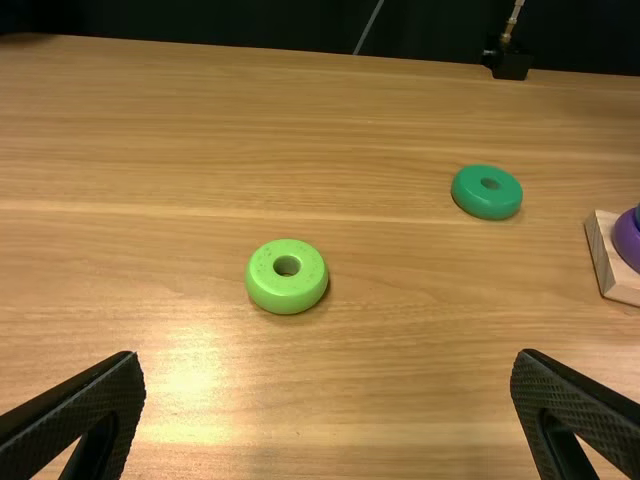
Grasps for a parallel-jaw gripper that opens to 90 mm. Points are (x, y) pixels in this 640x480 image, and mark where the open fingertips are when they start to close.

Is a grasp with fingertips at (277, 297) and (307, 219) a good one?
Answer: No

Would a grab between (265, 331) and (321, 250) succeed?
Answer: Yes

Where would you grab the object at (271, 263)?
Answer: [[230, 283], [342, 284]]

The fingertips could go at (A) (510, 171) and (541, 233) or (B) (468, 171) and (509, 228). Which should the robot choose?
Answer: B

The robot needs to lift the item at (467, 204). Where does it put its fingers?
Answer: [[439, 180], [529, 215]]

